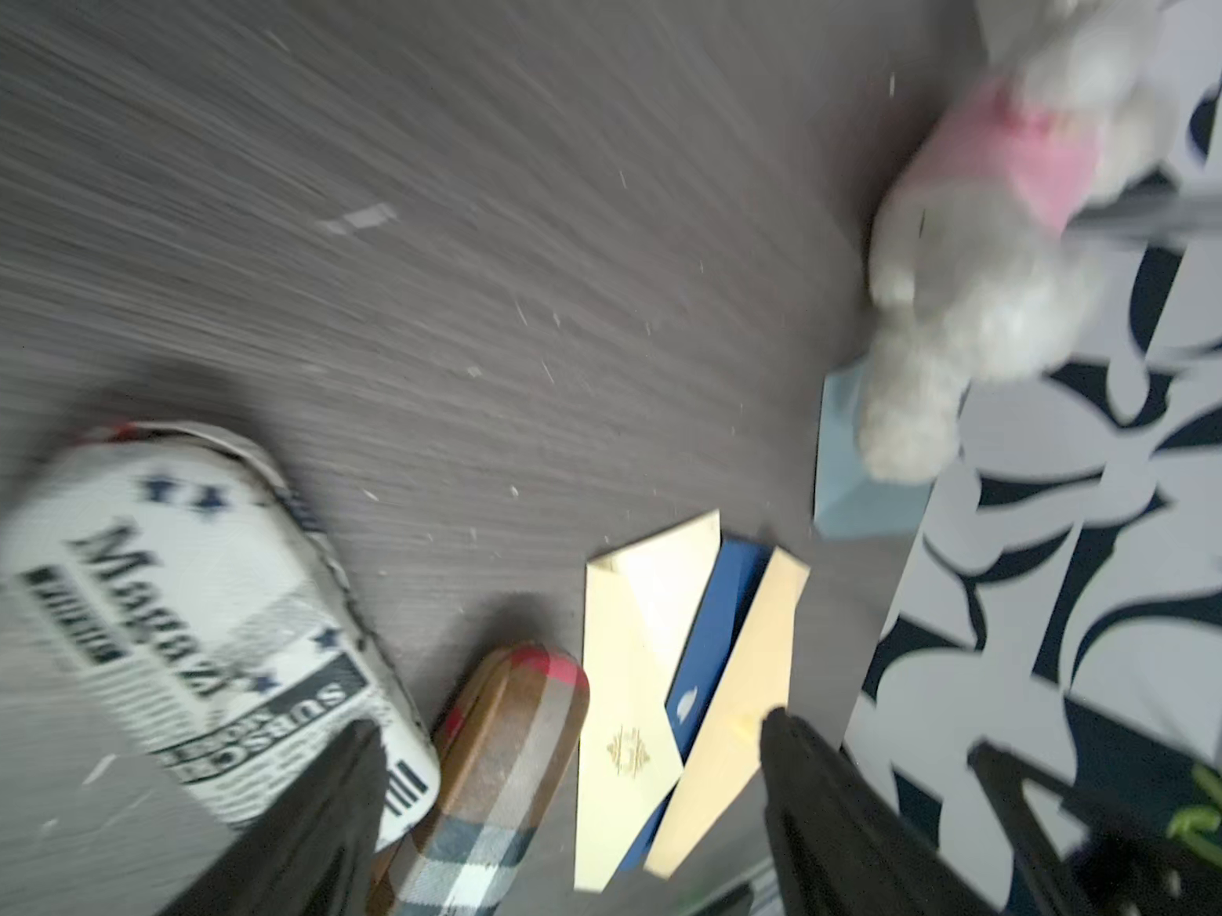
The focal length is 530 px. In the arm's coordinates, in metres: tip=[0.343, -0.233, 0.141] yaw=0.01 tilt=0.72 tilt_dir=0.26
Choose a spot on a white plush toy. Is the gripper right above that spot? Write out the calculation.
White plush toy: pixel (984, 288)
Where the gripper would land: (341, 522)
Gap right in the image ≈ 0.268 m
Gap up in the image ≈ 0.070 m
Image right, in the arm's axes = (cos(yaw), sin(yaw)) = (cos(0.01), sin(0.01)) = (1.000, 0.010)
Image up, in the arm's axes = (-sin(yaw), cos(yaw)) = (-0.010, 1.000)
Move = gap right × image right + gap up × image up = 0.268 × (1.000, 0.010) + 0.070 × (-0.010, 1.000) = (0.267, 0.073) m
Goal = tip + move = (0.343, -0.233) + (0.267, 0.073) = (0.610, -0.160) m
Length of the move = √(0.267² + 0.073²) = 0.277 m
Lined up (within 0.02 m)? 0.277 ≥ 0.02, so no
